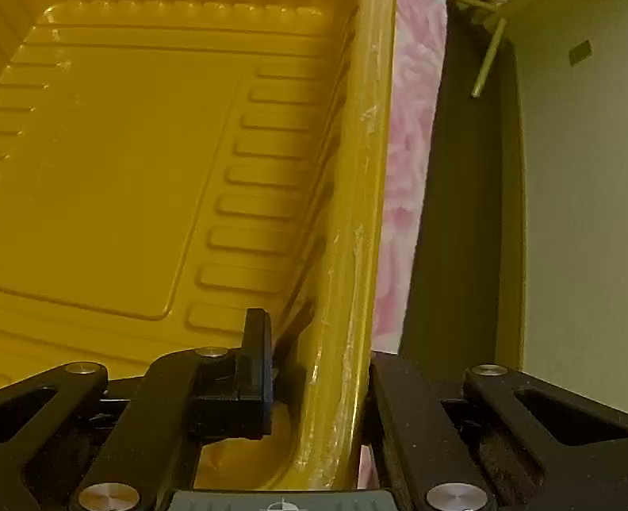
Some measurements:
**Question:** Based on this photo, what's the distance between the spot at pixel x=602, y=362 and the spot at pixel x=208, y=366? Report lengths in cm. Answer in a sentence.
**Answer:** I get 124.2 cm.

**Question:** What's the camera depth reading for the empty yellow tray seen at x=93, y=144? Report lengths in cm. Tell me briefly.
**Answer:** Depth: 21.1 cm.

